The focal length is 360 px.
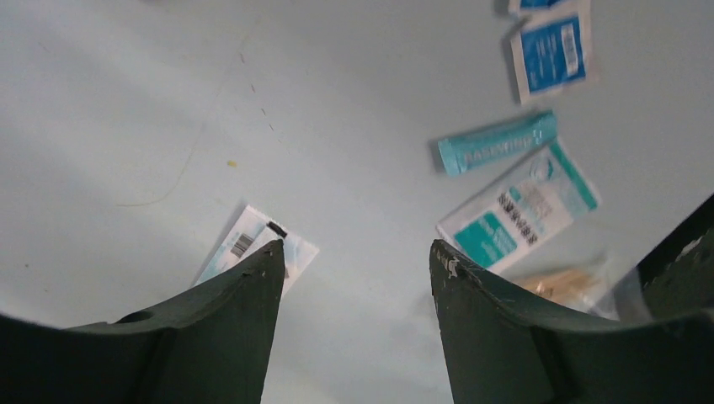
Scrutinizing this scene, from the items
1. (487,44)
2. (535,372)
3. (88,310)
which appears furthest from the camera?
(88,310)

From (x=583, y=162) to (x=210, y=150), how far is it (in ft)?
0.824

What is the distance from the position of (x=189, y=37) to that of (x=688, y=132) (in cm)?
32.7

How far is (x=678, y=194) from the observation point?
246 millimetres

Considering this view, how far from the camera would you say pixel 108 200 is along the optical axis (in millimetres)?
257

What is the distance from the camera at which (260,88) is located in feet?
0.764

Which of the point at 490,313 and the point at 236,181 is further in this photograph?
the point at 236,181

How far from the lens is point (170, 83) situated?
9.19 inches

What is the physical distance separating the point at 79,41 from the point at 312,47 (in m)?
0.148

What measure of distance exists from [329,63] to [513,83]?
11.7 cm

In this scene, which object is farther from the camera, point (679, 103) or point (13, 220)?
point (13, 220)

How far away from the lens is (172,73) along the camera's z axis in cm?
23.2

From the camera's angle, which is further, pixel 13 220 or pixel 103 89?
pixel 13 220

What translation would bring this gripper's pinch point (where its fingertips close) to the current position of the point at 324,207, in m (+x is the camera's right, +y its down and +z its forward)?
(-0.023, -0.016, 0.105)

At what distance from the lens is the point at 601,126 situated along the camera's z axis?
235 millimetres

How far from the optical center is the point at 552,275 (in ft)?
0.856

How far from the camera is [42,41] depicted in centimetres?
22.8

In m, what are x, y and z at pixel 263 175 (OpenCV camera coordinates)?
(-0.066, -0.019, 0.249)

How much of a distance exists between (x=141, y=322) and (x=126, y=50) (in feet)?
0.743

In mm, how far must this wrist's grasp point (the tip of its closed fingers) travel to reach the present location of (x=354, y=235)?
111

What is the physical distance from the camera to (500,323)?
0.244ft

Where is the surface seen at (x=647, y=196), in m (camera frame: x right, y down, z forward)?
(0.198, -0.004, 0.247)

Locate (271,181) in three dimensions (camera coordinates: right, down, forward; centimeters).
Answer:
(-6.1, -1.5, 25.0)

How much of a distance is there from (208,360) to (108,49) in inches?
9.42

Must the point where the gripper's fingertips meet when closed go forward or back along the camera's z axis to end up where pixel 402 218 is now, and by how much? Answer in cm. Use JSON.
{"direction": "forward", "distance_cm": 10.6}

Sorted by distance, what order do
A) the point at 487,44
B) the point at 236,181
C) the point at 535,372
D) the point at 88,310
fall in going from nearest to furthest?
the point at 535,372 < the point at 487,44 < the point at 236,181 < the point at 88,310

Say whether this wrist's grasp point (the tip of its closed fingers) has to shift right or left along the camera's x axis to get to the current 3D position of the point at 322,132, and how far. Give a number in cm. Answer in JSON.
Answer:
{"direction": "left", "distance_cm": 2.3}
